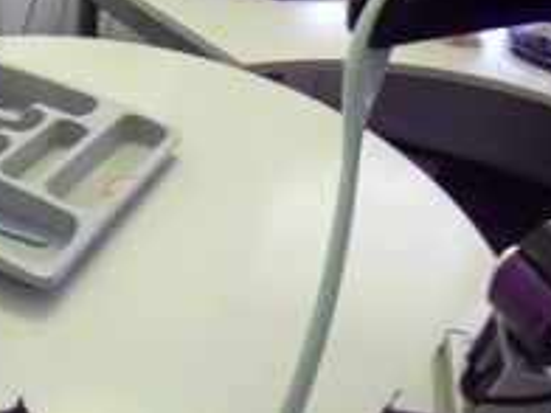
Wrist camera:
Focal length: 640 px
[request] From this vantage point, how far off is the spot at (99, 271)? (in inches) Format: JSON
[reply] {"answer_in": 20.8}
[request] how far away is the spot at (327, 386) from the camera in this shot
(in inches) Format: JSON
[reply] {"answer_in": 18.8}
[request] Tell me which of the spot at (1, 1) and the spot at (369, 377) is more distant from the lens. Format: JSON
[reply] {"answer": "spot at (1, 1)"}
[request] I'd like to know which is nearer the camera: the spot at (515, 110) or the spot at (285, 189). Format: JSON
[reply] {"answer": "spot at (285, 189)"}
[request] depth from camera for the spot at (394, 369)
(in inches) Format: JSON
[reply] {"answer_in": 20.1}
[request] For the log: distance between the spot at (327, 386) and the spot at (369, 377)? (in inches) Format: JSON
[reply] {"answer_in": 1.6}
